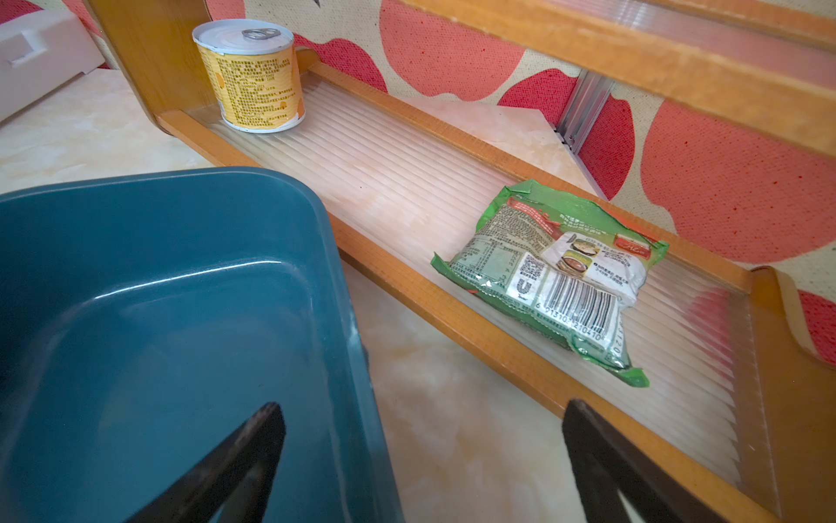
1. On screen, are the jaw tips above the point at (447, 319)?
no
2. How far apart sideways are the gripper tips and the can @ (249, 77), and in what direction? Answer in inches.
left: 5.6 in
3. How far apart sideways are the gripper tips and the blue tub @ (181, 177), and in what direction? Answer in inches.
left: 5.1 in
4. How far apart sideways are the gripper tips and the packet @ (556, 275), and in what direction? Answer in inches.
right: 3.1 in
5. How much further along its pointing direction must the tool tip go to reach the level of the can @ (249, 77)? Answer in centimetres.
about 20.8 cm
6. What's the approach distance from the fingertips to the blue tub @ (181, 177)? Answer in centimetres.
about 9.4 cm
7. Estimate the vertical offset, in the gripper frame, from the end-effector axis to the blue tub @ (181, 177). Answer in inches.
up: 2.0 in
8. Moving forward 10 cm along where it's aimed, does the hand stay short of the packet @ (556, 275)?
no
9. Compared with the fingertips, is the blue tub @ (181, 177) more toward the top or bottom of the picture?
top
